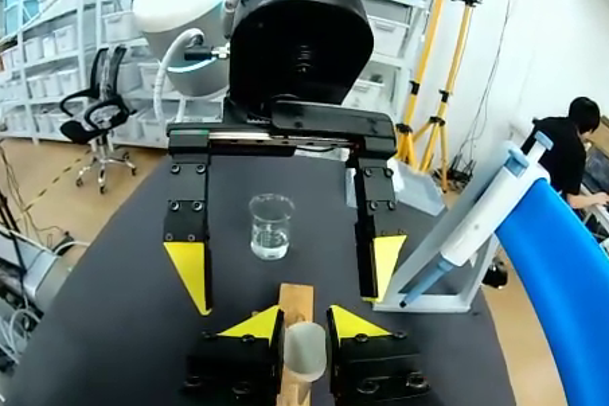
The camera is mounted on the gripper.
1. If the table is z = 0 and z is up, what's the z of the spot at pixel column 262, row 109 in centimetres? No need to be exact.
Its height is 28 centimeters.
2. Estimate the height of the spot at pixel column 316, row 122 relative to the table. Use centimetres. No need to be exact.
It's 28 centimeters up.
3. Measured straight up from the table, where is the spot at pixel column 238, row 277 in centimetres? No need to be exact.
It's 0 centimeters up.
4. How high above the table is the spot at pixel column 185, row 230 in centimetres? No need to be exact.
It's 24 centimeters up.
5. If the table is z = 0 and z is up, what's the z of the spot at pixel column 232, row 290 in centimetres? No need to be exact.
It's 0 centimeters up.
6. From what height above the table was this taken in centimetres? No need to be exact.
It's 33 centimeters up.
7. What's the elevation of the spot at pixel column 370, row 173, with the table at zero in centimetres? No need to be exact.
Its height is 25 centimeters.
